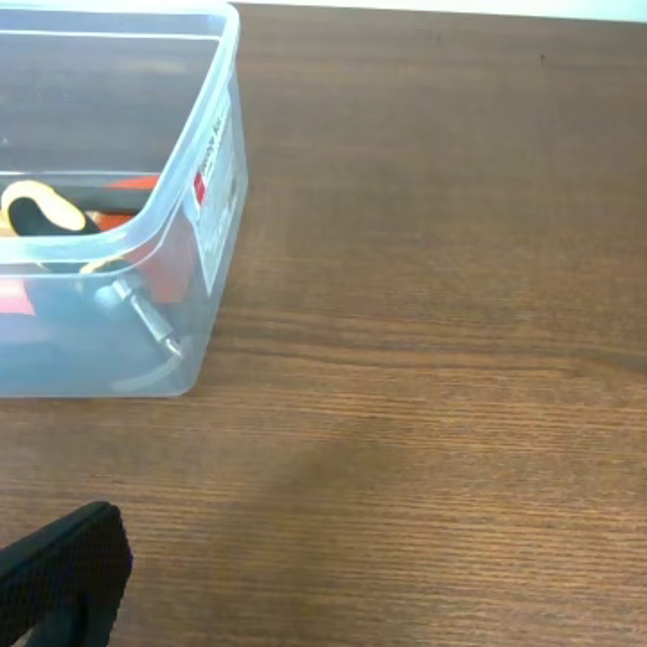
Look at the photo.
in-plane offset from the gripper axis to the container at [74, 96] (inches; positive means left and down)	[+7, -2]
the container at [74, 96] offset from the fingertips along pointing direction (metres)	0.26
